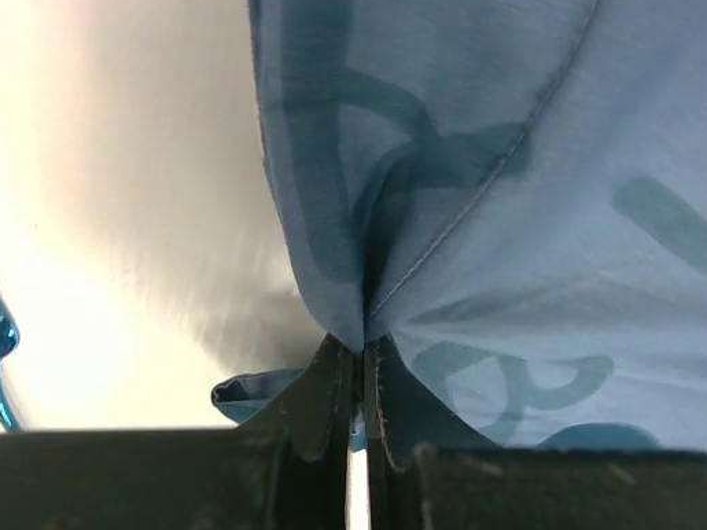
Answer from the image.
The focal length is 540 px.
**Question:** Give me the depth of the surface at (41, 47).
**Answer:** 3.8 in.

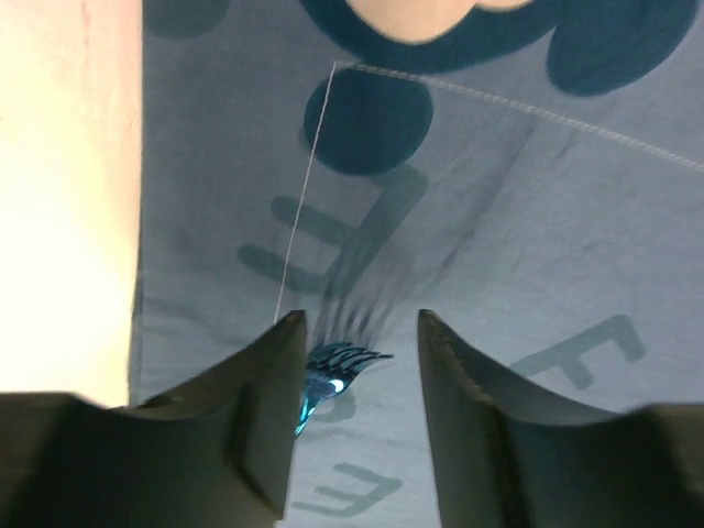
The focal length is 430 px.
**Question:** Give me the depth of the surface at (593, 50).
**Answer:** 4.3 in.

